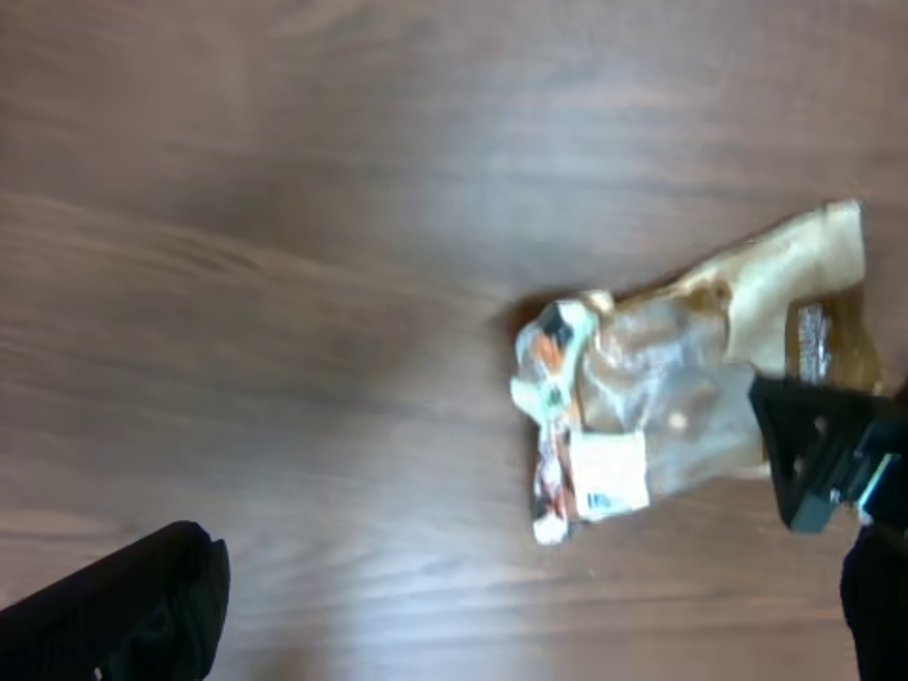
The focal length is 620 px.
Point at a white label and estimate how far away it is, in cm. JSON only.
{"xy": [606, 454], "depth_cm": 32.5}
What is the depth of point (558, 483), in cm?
32.8
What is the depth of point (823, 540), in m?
0.399
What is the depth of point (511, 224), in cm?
32.2
